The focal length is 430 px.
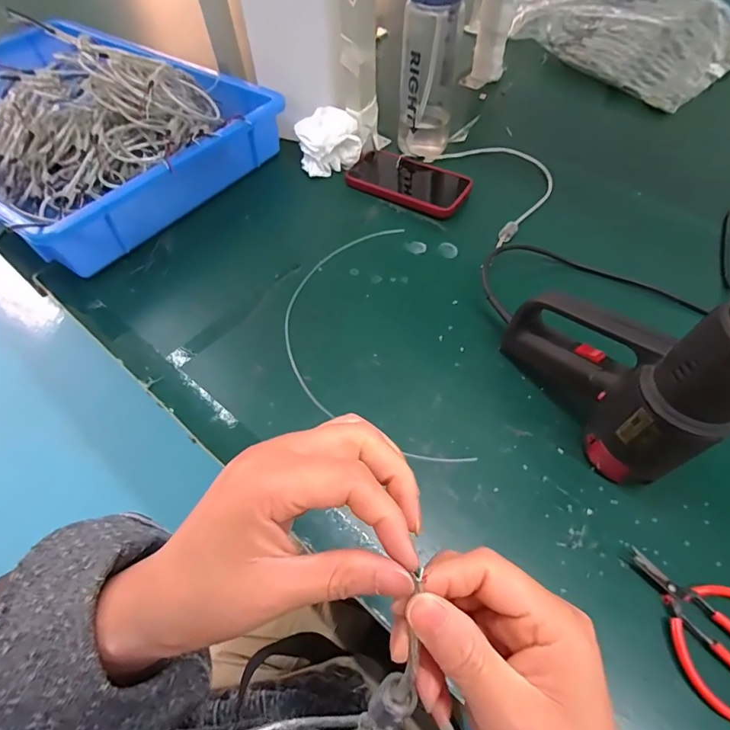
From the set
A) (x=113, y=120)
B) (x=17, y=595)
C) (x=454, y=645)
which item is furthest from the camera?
(x=113, y=120)

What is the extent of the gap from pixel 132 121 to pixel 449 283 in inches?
17.58

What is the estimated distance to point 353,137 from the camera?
1.966 ft

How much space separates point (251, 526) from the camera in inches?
6.28

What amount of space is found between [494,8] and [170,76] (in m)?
0.504

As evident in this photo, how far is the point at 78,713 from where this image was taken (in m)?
0.171

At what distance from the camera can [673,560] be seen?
1.125ft

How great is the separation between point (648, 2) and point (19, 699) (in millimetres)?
1160

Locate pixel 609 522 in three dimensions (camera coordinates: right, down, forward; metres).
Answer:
(0.205, 0.132, 0.363)

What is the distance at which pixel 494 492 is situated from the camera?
0.377 meters

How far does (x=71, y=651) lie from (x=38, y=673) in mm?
17

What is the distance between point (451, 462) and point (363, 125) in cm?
48.0

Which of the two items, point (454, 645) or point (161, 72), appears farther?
point (161, 72)

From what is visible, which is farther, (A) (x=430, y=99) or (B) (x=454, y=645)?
(A) (x=430, y=99)

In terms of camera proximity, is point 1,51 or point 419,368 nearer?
point 419,368

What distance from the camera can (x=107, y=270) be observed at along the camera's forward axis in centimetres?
51.3

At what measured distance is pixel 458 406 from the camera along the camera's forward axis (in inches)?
16.62

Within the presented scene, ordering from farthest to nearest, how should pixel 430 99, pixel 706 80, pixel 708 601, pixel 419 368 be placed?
1. pixel 706 80
2. pixel 430 99
3. pixel 419 368
4. pixel 708 601

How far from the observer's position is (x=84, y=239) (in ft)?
1.546

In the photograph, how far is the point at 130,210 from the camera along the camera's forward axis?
0.495m

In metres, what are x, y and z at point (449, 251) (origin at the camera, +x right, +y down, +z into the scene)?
(0.104, -0.140, 0.538)

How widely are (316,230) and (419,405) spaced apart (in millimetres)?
282

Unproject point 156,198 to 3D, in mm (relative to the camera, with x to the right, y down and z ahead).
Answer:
(-247, -197, 515)
